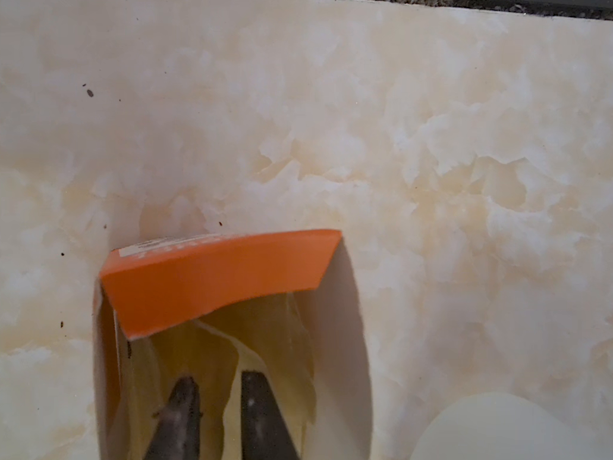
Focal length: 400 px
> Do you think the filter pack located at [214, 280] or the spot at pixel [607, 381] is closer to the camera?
Pretty sure it's the filter pack located at [214, 280].
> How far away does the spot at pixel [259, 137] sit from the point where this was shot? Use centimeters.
Somewhere near 20.4 cm.
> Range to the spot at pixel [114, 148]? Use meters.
About 0.175 m.
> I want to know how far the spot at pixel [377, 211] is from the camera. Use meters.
That's 0.229 m.
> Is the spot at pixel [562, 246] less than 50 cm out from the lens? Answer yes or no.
yes
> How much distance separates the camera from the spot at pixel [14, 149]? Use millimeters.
Its depth is about 157 mm.
